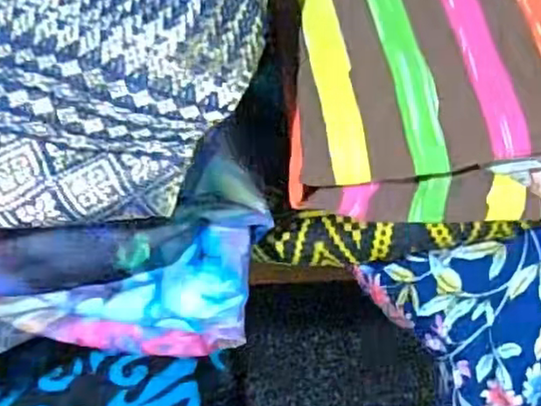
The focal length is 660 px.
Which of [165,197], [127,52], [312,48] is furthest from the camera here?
[312,48]

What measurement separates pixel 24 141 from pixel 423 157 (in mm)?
107

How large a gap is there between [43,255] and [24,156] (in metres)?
0.046

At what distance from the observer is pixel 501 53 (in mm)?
205

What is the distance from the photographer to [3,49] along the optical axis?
19.5 centimetres

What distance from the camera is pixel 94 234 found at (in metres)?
0.210

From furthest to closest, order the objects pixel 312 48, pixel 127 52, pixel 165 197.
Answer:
1. pixel 312 48
2. pixel 127 52
3. pixel 165 197

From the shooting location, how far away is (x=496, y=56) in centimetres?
20.4

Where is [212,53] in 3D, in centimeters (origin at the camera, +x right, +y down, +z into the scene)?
(-1.5, -4.3, 19.8)

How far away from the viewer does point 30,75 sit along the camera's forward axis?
0.189 metres

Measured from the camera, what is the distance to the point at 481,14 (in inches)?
8.46

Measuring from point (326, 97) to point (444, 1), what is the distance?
56 millimetres

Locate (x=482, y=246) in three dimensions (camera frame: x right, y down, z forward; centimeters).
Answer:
(7.9, 1.6, 23.8)

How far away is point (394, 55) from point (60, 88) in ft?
0.320

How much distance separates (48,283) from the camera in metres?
0.220

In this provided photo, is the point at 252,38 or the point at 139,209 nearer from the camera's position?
the point at 139,209

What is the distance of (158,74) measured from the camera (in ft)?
0.638

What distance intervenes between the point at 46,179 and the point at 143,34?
5.0 cm

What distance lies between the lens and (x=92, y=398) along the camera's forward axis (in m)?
0.333

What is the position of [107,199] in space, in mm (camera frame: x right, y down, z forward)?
(-38, -1, 173)

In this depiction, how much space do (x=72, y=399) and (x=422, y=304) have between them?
0.593ft

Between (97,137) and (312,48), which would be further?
(312,48)

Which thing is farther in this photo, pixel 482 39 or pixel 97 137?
pixel 482 39
